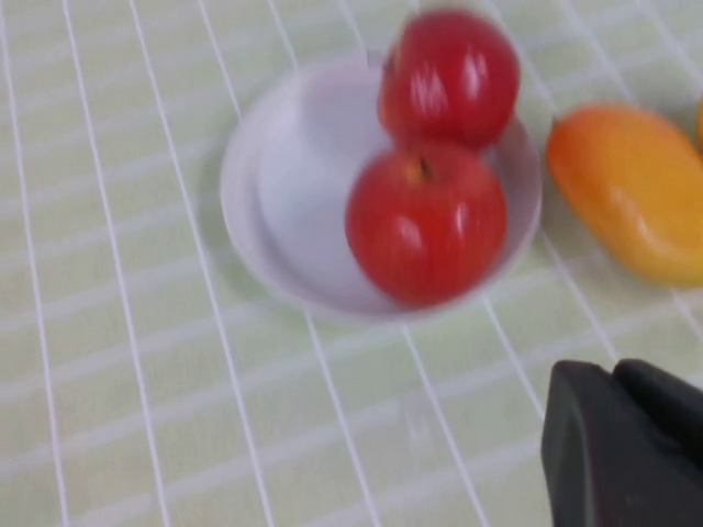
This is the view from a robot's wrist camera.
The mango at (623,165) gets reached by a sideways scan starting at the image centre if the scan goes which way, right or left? right
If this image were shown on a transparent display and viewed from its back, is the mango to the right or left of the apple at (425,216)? left
